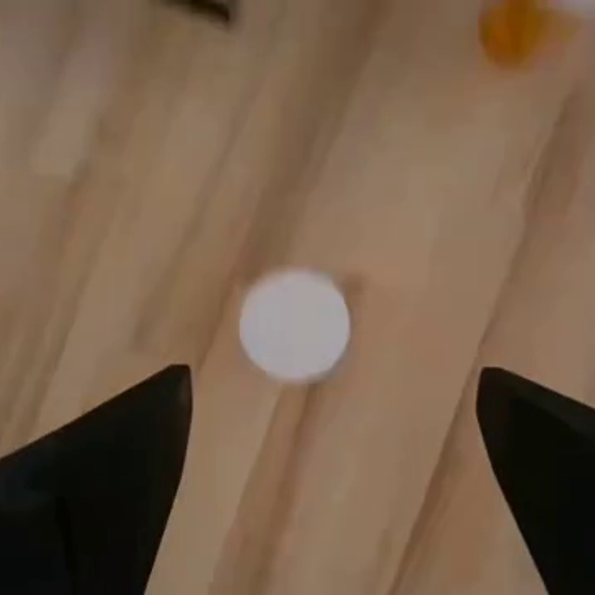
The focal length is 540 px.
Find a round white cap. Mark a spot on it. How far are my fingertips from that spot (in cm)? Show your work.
Where the fingertips would meet: at (345, 396), depth ≈ 11.0 cm
Round white cap: at (295, 308), depth ≈ 21.4 cm
Ahead = object depth − fingertip depth = 21.4 − 11.0 = 10.4 cm
Right of the fingertips ≈ -1.1 cm
Down from the fingertips ≈ -1.7 cm
Distance = √(ahead² + right² + down²) = √(10.4² + (-1.1)² + (-1.7)²) = 10.6 cm
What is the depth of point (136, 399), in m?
0.086
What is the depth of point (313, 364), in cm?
21.3
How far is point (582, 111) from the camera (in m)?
0.291
